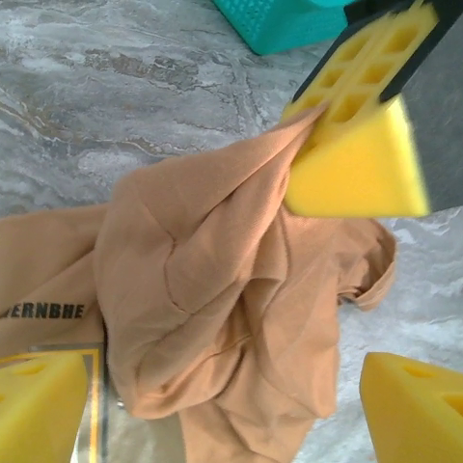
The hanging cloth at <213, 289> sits 2.9 cm from the gripper's fingertips.
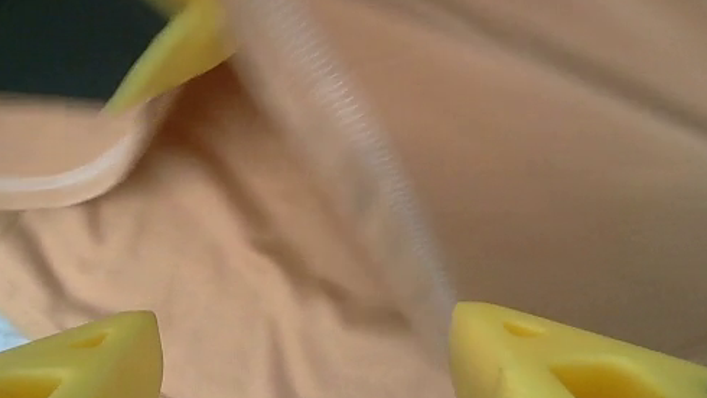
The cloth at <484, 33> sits 18.1 cm from the gripper's fingertips.
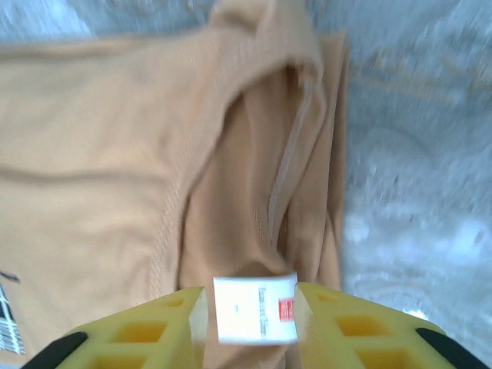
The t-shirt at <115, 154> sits 8.4 cm from the gripper's fingertips.
